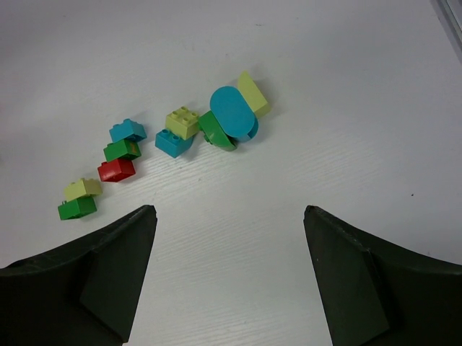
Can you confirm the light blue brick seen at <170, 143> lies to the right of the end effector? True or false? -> False
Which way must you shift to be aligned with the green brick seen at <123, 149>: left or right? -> Left
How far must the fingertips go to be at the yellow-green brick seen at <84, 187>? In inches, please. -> 10.9 in
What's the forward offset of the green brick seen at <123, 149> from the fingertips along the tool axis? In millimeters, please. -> 165 mm
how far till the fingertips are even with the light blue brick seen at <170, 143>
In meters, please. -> 0.158 m
